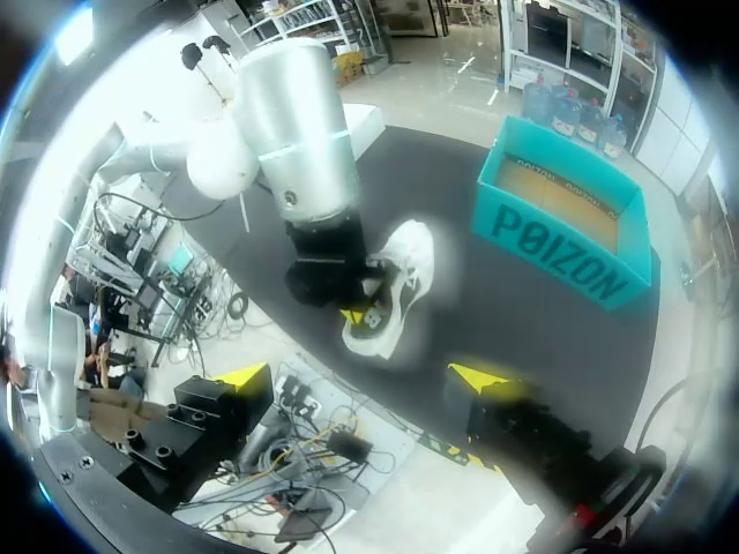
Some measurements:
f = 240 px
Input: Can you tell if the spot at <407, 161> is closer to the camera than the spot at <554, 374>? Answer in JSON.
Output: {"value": false}
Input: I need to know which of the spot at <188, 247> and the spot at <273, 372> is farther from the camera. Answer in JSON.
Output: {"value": "spot at <188, 247>"}
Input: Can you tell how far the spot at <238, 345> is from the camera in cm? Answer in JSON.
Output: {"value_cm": 145.5}
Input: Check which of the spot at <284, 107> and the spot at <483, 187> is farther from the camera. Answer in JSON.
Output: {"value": "spot at <483, 187>"}
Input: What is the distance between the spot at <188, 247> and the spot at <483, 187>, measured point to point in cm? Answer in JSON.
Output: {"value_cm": 240.2}
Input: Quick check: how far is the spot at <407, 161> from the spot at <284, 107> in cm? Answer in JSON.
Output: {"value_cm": 52.8}
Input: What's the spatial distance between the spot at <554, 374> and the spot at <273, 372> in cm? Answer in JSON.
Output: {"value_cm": 136.2}
